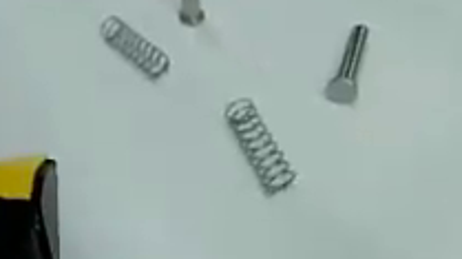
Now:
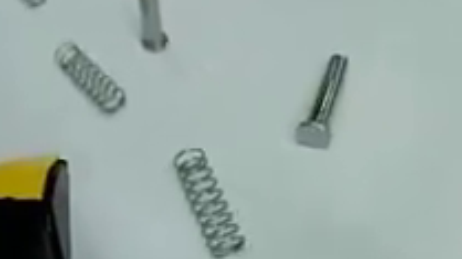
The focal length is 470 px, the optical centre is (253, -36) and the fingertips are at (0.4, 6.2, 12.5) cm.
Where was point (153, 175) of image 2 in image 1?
[200, 130]
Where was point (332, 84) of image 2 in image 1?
[356, 48]
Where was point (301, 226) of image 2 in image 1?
[332, 180]
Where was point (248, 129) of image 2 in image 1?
[284, 87]
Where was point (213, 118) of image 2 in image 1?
[252, 79]
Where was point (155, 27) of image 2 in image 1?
[194, 4]
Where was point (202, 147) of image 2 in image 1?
[249, 98]
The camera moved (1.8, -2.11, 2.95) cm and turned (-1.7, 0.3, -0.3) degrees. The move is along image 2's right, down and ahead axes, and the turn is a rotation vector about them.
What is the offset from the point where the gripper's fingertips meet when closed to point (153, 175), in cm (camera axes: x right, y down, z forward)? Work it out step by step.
Same point in image 1: (200, 130)
Lens distortion: too large to triangulate
Depth ≈ 20.1 cm
Right of the camera ≈ -4.7 cm
Down from the camera ≈ 9.9 cm
Offset = (right, down, depth) - fingertips = (-4.7, 9.9, 20.1) - (0.4, 6.2, 12.5) = (-5.1, 3.7, 7.6) cm
Between the fingers? no
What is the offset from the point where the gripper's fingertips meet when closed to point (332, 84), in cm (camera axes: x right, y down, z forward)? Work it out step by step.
Same point in image 1: (356, 48)
Lens distortion: small
Without the rotation = (356, 48) rotated by (1.7, -0.3, 0.3) degrees = (353, 34)
Disparity in y = 34 - 84 = -50 px
Pixels from centre = 34 - (-36) = 70 px
Depth = (focal length · move down - pixels from centre · move ahead) / disparity = (470 · (-2.11) - 70 · 2.95) / (-50) = (-991.7 - 206.5) / (-50) = -1198.2 / (-50) = 24.0 cm
Right of the camera ≈ 4.2 cm
Down from the camera ≈ 6.3 cm
Offset = (right, down, depth) - fingertips = (4.2, 6.3, 24.0) - (0.4, 6.2, 12.5) = (3.8, 0.1, 11.5) cm
Between the fingers? no
